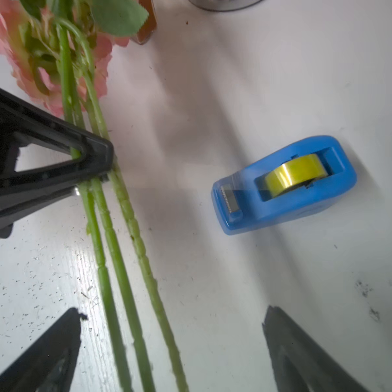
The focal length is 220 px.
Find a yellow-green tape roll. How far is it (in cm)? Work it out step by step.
Pixel: (294, 173)
Edge pixels: (289, 161), (299, 186)
Size in the image = sqrt((299 - 289)**2 + (186 - 161)**2) = 27 px
True size ~ 2.1 cm
Depth = focal length * true size / size in the image = 220 * 2.1 / 27 = 17.1 cm
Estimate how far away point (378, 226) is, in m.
0.211
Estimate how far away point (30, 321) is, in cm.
24.0
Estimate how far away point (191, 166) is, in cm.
26.0
